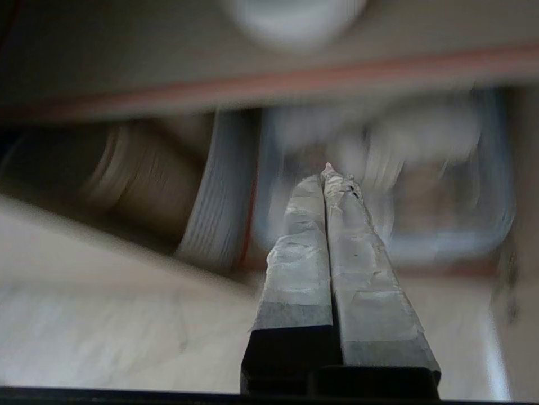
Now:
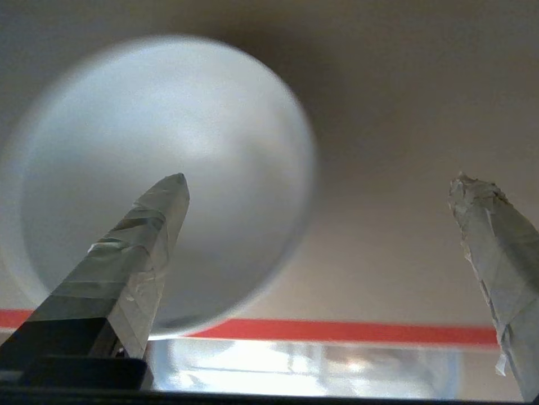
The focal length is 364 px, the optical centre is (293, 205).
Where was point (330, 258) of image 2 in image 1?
[394, 37]
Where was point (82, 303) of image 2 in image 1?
on the gripper
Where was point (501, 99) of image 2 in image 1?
out of view
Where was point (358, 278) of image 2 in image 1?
[413, 44]
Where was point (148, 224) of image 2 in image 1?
on the gripper
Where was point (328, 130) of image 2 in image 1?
out of view
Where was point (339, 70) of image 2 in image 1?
out of view
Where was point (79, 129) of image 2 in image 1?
out of view
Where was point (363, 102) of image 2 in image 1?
out of view
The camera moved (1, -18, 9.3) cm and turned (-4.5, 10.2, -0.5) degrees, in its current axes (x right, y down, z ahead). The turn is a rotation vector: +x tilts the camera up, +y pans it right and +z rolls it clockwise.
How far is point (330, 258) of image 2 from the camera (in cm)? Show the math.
Same point in image 1: (394, 37)
Lens distortion: small
Without the rotation = (394, 37) rotated by (4.5, -10.2, 0.5) degrees = (331, 8)
Parallax in y = 8 - 258 = -250 px
Pixels from centre = 8 - 205 = -197 px
Depth = (focal length * move down - pixels from centre * move ahead) / parallax = (364 * (-18) - (-197) * 9.3) / (-250) = (-6552 - (-1832.1)) / (-250) = -4719.9 / (-250) = 18.9 cm
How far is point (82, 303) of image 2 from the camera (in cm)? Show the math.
Same point in image 1: it moves with the camera, so can't triangulate
Depth by eye: about 7.4 cm
